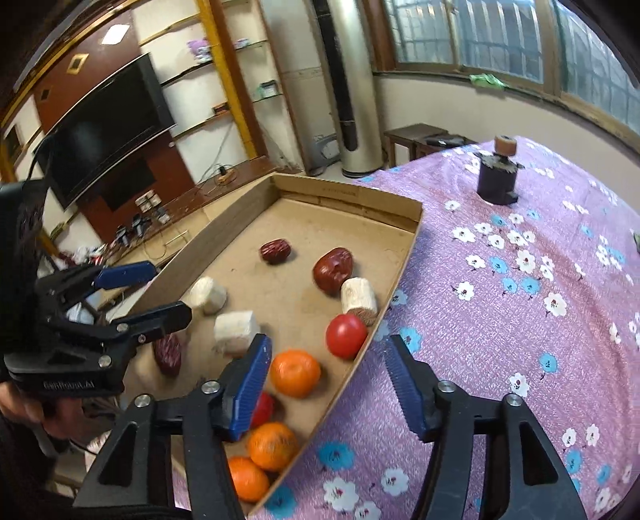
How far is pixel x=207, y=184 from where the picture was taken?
171.8 cm
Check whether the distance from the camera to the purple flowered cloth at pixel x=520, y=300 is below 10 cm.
No
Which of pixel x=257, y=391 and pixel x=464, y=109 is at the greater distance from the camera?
Pixel x=464, y=109
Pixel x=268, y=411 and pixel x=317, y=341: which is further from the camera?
Pixel x=317, y=341
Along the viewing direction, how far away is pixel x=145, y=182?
149.0 cm
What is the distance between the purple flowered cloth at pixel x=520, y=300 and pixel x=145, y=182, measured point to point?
224.0 cm
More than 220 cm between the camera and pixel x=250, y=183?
No
